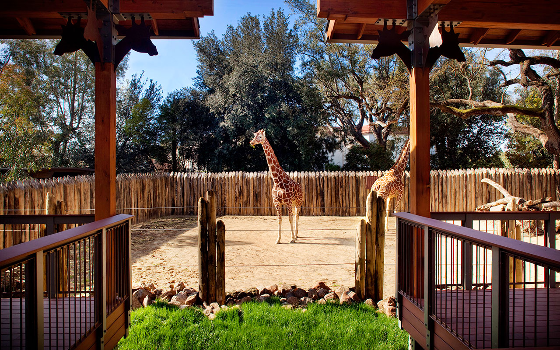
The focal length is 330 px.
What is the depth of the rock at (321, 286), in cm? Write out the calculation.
Opposite edges: (313, 287), (330, 289)
True size: about 20.8 cm
Apparent size = sqrt((330 - 313)^2 + (289 - 287)^2) = 17 px
Distance = focal length * true size / apparent size = 330 * 20.8 / 17 = 403.8 cm
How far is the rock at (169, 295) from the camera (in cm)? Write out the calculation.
Opposite edges: (172, 289), (162, 300)
True size: about 16.2 cm
Apparent size = sqrt((172 - 162)^2 + (300 - 289)^2) = 15 px
Distance = focal length * true size / apparent size = 330 * 16.2 / 15 = 356.4 cm
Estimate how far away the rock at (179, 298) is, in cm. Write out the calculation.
Opposite edges: (169, 302), (187, 295)
True size: about 21.2 cm
Apparent size = sqrt((187 - 169)^2 + (302 - 295)^2) = 19 px
Distance = focal length * true size / apparent size = 330 * 21.2 / 19 = 368.2 cm
